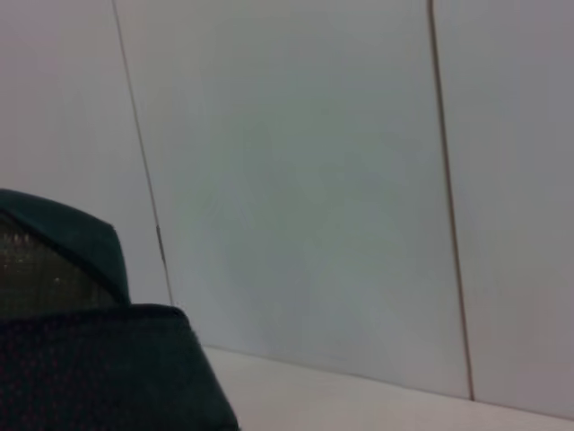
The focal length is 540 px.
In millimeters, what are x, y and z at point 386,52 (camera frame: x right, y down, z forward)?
(68, -121, 401)

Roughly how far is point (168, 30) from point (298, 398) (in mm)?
364

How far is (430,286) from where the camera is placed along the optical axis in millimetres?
432

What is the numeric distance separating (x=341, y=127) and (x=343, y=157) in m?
0.03

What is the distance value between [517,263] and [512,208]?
0.04 m

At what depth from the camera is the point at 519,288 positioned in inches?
15.36

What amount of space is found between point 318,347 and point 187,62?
299 millimetres

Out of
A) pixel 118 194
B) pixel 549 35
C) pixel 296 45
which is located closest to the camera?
pixel 549 35

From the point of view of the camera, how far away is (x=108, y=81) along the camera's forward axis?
0.60 meters

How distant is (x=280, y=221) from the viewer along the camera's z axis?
503mm

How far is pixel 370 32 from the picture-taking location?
1.327 ft

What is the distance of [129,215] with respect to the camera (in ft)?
2.08

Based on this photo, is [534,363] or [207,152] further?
[207,152]

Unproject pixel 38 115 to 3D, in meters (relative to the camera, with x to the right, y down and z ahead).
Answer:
(-0.323, -0.129, 0.695)

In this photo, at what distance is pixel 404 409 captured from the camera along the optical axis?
0.43 meters

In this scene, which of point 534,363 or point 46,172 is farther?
point 46,172

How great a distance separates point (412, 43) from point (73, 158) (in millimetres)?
455

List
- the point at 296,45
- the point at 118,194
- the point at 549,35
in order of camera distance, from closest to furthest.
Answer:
the point at 549,35 < the point at 296,45 < the point at 118,194

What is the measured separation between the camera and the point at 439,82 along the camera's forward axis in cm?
38.5

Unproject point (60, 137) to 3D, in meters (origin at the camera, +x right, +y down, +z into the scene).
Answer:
(-0.287, -0.098, 0.678)

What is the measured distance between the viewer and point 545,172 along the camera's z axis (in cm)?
35.9

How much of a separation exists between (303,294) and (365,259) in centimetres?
8.4
